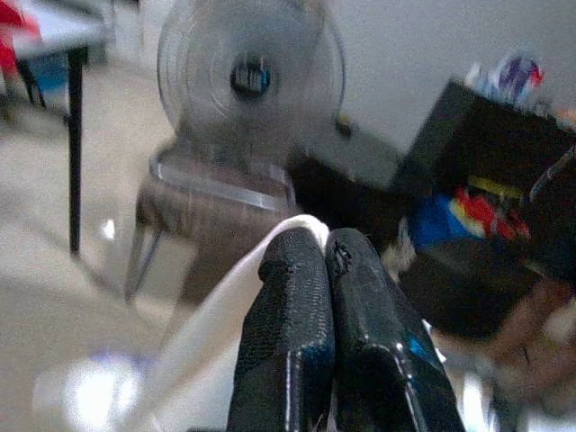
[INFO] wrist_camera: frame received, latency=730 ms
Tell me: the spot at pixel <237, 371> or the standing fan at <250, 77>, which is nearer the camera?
The spot at pixel <237, 371>.
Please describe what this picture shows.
A blurry indoor view shows black gripper fingers in the foreground, with a fan, a chair, part of a table and dark furniture holding colorful items behind them.
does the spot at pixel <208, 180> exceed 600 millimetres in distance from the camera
Yes.
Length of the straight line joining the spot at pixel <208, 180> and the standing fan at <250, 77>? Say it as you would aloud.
Three hundred sixteen millimetres.
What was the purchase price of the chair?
The photo cannot tell.
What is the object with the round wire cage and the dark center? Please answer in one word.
Fan
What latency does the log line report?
The log line reports a latency of 730 ms.
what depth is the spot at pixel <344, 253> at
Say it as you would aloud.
Seventy-nine millimetres.
